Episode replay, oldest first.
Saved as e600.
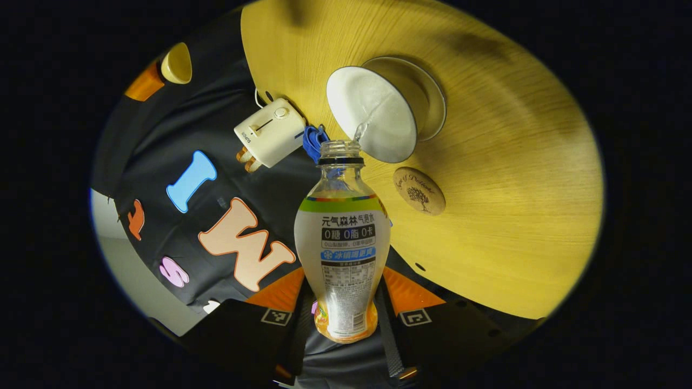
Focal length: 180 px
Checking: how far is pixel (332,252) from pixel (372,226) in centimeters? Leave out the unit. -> 2.4
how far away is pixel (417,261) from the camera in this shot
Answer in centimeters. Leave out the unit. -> 53.5
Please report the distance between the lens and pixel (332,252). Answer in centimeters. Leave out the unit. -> 7.4
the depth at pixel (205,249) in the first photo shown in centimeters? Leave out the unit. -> 51.6
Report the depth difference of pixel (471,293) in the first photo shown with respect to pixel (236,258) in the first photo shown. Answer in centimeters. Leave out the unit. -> -24.5
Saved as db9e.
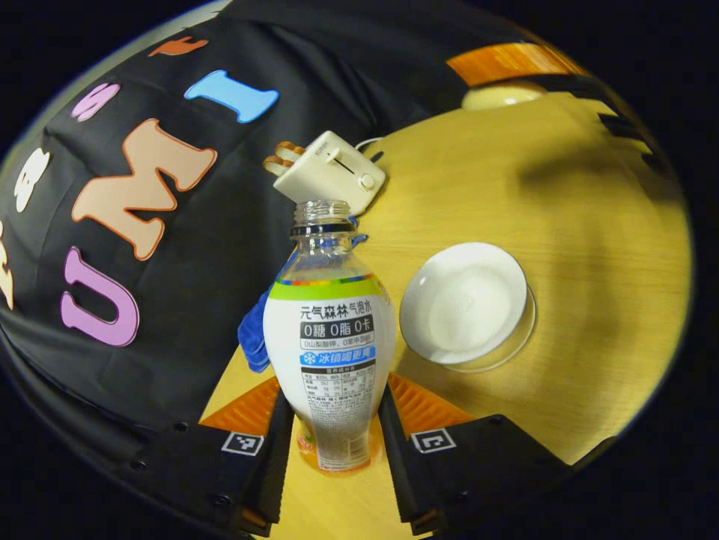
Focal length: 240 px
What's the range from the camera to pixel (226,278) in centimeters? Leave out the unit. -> 52.6
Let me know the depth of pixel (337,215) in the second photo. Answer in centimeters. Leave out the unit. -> 9.2
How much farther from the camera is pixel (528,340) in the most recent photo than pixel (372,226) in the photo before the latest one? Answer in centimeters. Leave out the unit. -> 4.9
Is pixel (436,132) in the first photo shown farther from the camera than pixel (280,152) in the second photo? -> nope
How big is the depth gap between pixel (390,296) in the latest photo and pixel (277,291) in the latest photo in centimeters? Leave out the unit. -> 17.5
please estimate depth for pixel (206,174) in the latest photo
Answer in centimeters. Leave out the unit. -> 45.4
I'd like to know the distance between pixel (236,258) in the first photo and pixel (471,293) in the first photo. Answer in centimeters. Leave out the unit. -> 81.2
